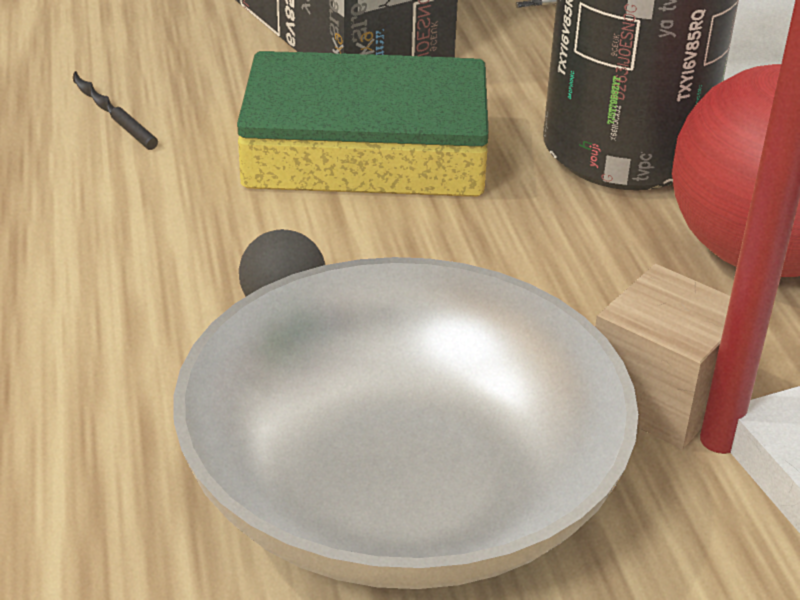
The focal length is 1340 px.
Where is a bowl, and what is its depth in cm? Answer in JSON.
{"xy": [405, 420], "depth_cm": 38.6}
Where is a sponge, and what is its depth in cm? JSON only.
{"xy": [364, 124], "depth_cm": 47.3}
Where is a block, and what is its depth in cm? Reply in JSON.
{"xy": [667, 348], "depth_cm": 36.9}
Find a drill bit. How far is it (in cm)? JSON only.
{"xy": [117, 114], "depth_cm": 52.0}
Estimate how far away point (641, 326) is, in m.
0.38
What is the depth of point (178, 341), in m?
0.42
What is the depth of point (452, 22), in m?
0.56
